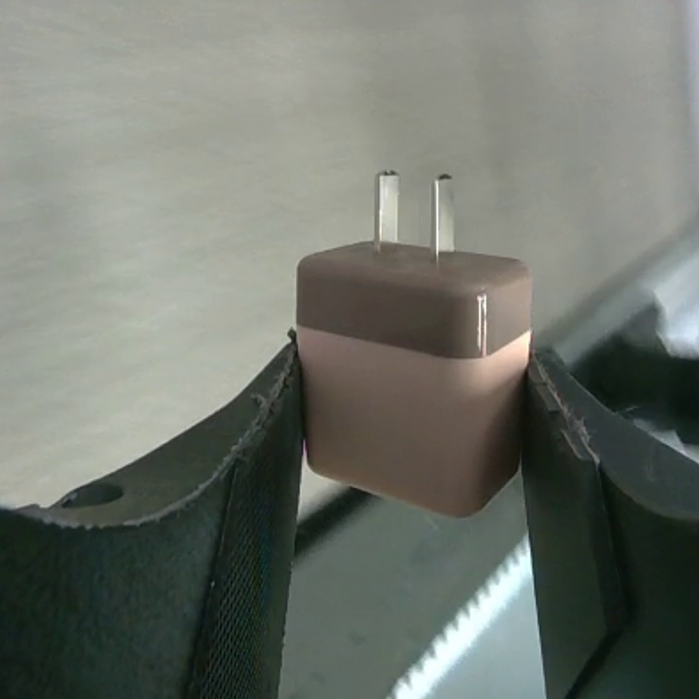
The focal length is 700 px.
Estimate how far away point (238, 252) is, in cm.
27.7
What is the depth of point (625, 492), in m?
0.073
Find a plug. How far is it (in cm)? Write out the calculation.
Location: (416, 398)
Edges: (297, 344), (531, 344)
Size in pixels = 531 - 297 = 234 px
Real size ≈ 4.3 cm
Distance = focal length * real size / size in pixels = 700 * 4.3 / 234 = 12.9 cm
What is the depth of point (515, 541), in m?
0.449
